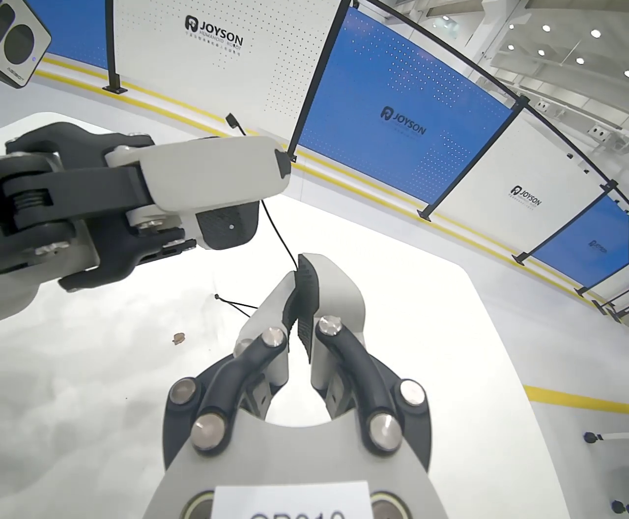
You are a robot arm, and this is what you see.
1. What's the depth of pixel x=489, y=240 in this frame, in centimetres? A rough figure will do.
Somewhere near 245 cm.
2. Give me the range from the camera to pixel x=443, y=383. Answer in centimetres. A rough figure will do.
Close to 34 cm.
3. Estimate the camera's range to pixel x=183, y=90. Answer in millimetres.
1688 mm or so.
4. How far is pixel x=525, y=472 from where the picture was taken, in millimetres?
293 mm, roughly.
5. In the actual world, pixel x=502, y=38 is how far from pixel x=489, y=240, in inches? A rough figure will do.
Estimated: 113 in.
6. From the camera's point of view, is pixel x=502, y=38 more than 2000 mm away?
Yep.
